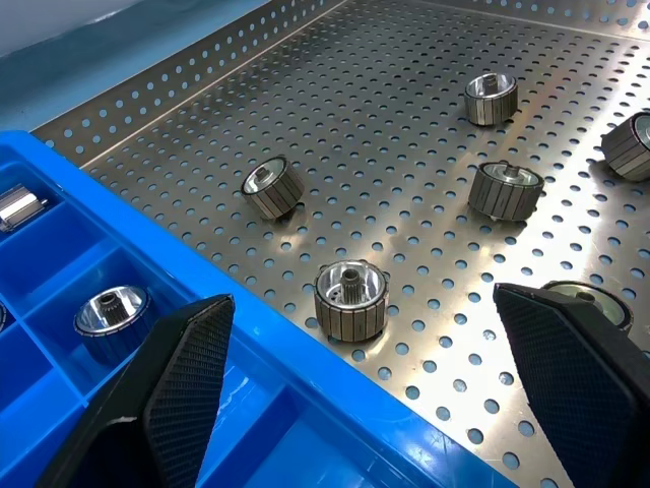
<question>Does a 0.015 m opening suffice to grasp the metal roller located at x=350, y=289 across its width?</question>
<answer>No.</answer>
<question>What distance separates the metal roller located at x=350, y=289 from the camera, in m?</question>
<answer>0.199</answer>
